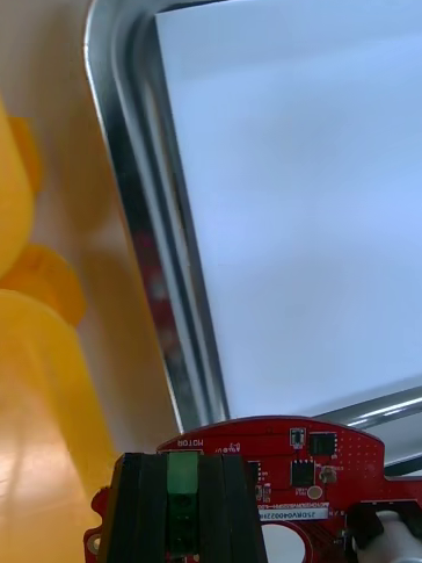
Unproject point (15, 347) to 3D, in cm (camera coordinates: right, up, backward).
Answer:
(-6.2, -2.1, -14.2)

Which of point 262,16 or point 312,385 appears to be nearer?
point 262,16

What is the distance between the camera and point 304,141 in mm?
199

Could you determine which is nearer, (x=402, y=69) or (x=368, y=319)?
(x=402, y=69)

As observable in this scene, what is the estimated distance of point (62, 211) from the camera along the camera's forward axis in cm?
19.4

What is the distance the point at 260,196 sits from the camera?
8.07 inches

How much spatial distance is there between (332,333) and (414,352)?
0.172ft

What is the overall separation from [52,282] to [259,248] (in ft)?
0.31

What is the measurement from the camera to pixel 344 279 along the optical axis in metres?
0.23

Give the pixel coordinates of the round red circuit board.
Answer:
(299,462)

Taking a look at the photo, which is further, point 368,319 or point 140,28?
point 368,319

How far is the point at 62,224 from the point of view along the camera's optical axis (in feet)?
0.65

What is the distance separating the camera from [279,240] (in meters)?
0.21

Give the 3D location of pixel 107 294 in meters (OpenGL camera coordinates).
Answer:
(-0.049, -0.006, -0.213)

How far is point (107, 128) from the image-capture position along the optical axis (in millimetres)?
155

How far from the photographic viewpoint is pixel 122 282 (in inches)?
8.35

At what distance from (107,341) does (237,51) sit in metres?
0.14

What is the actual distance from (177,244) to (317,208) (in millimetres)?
67
